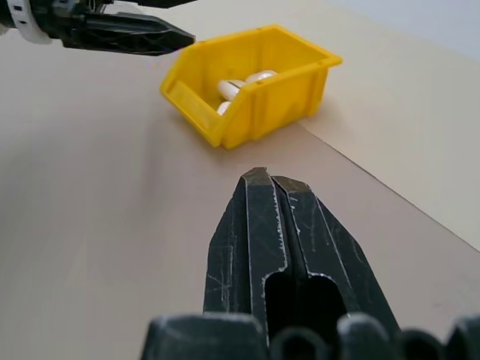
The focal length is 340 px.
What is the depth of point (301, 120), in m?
0.411
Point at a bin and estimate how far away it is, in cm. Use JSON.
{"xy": [278, 100], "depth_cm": 34.6}
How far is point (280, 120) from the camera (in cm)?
37.7
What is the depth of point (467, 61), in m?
0.586
